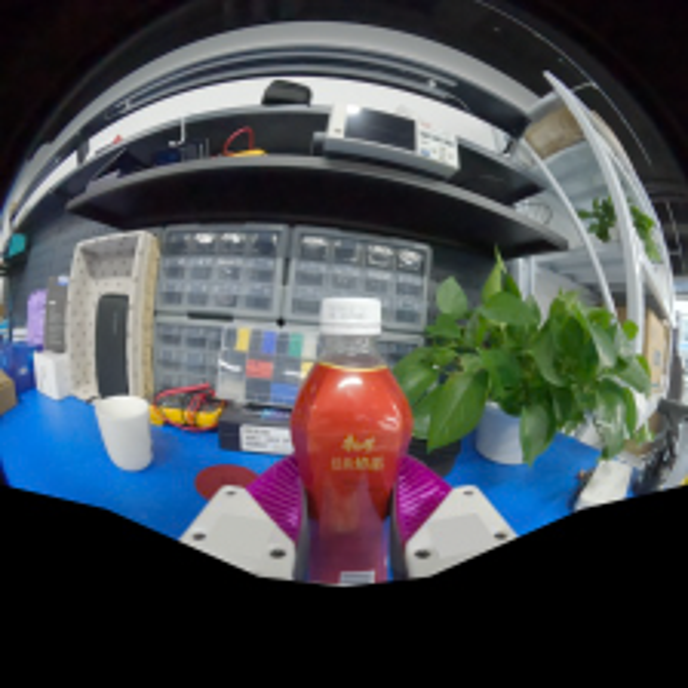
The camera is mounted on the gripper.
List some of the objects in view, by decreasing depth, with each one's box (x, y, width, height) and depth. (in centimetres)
clear plastic drawer cabinet: [283, 227, 150, 105]; 48.8 cm
clear plastic drawer cabinet: [154, 316, 70, 77]; 47.6 cm
clear plastic drawer cabinet: [157, 224, 132, 95]; 46.0 cm
black box: [218, 402, 74, 53]; 36.6 cm
red round coaster: [194, 464, 64, 37]; 27.5 cm

